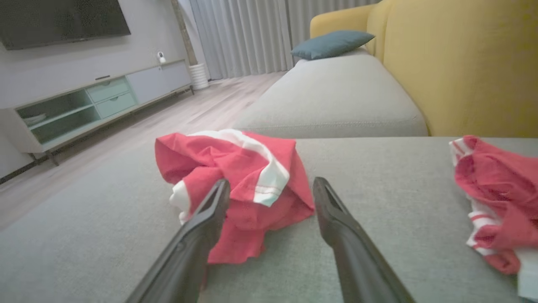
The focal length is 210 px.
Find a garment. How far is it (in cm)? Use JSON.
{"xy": [253, 159], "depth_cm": 18.8}
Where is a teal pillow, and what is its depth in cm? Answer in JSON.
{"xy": [338, 42], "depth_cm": 142.1}
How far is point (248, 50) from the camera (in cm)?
354.7
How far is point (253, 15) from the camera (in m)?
3.224
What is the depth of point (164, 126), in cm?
195.2
